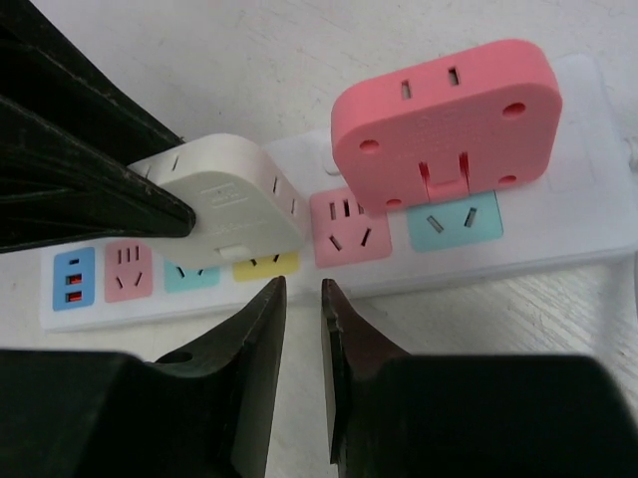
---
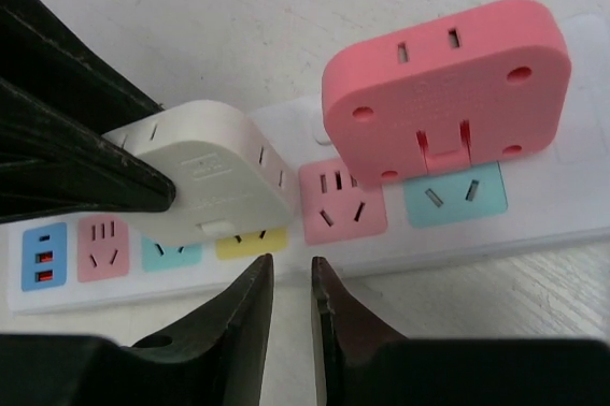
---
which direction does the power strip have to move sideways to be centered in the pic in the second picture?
left
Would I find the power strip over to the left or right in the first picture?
right
